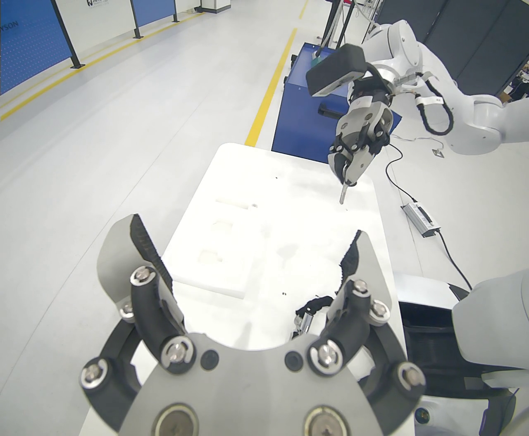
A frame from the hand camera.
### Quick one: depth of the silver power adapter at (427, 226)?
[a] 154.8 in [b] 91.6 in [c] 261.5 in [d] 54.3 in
[d] 54.3 in

